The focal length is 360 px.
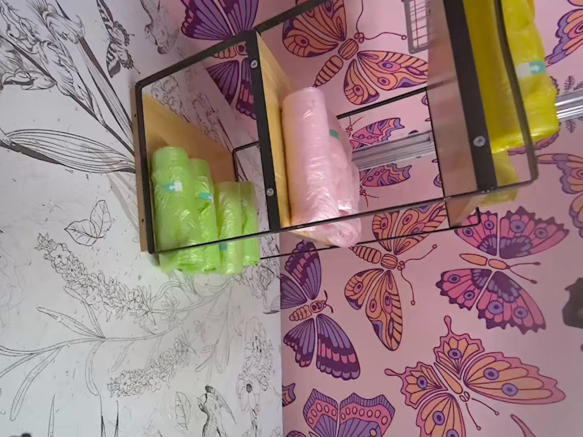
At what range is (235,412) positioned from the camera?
0.567 metres

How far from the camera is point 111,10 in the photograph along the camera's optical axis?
445 millimetres

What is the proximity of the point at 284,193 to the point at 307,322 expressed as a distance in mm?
543

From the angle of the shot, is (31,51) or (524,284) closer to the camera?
(31,51)

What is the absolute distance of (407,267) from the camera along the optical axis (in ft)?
2.830

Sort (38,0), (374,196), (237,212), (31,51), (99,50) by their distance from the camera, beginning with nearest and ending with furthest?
1. (31,51)
2. (38,0)
3. (99,50)
4. (237,212)
5. (374,196)

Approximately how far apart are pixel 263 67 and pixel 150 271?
0.253 meters

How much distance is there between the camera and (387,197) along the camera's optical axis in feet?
3.121

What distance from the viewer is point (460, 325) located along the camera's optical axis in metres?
0.787

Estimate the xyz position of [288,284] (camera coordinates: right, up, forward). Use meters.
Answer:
(-0.015, -0.156, 0.932)

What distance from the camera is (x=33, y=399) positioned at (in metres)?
0.247

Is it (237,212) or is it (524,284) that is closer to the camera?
(237,212)

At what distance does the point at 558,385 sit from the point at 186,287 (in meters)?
0.646

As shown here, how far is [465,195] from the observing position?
0.325 m

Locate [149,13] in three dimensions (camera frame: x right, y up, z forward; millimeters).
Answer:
(-210, 282, 530)

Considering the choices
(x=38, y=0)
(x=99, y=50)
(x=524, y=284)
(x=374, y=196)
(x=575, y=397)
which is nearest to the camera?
(x=38, y=0)

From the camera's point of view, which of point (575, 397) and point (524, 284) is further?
point (524, 284)

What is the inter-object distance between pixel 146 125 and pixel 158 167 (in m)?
0.067

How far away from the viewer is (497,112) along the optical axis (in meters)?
0.331

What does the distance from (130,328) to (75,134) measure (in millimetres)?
204

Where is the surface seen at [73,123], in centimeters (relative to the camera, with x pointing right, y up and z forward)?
(-22.5, 9.4, 34.8)

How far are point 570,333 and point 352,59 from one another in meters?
0.590

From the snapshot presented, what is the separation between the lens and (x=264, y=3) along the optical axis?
0.638 meters
